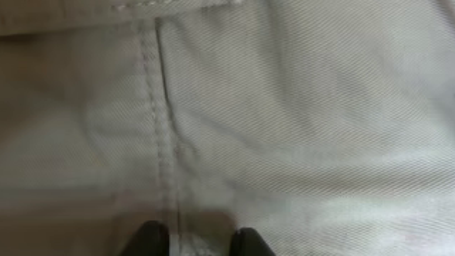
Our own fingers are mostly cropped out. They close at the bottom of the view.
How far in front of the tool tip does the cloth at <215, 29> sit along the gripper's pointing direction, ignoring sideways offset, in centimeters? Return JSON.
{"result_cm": 1.3}
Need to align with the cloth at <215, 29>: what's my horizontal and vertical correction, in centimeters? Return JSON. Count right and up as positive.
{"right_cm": 0.3, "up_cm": 4.2}
